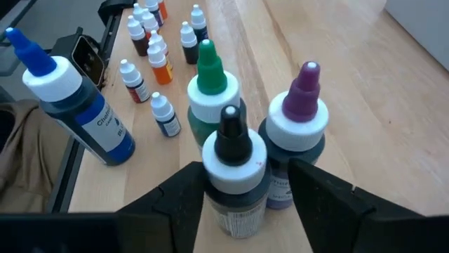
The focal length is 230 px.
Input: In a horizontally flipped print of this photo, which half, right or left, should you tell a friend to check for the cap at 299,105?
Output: left
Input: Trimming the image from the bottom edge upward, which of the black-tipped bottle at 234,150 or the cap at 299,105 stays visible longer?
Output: the cap
